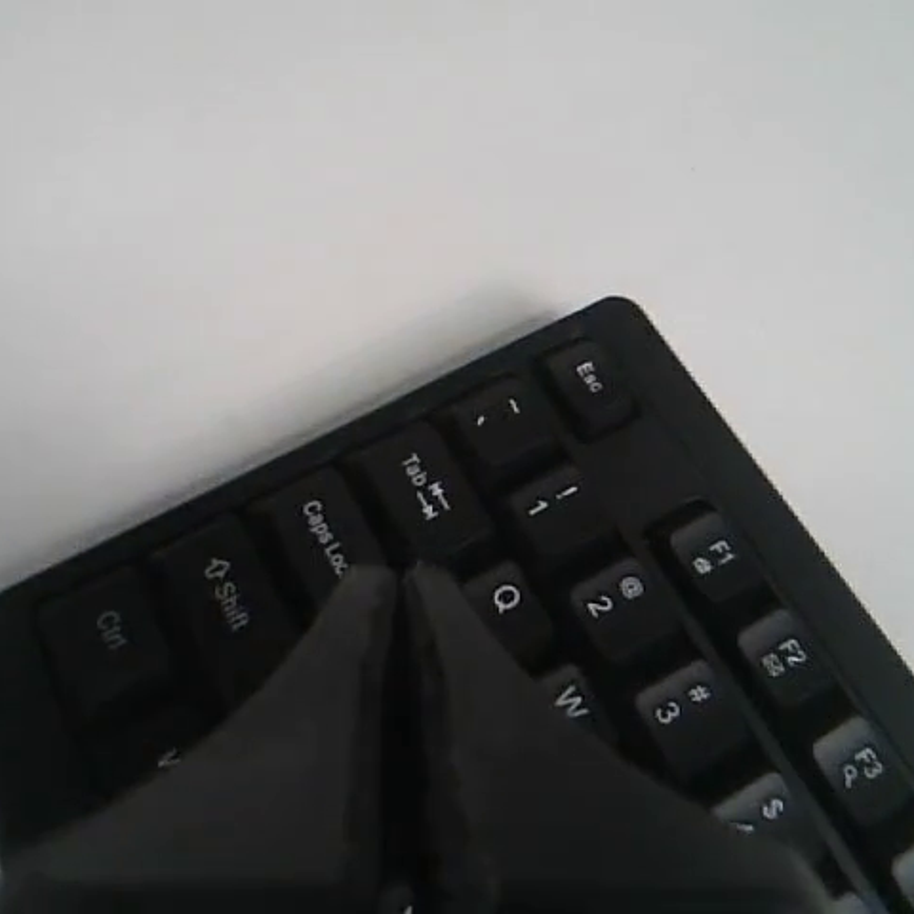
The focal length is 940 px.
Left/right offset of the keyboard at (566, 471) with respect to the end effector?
My estimate is 1.2 inches to the right.

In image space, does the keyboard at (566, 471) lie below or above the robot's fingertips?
The keyboard at (566, 471) appears above the robot's fingertips in the shot.

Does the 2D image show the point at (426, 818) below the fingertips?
Yes.

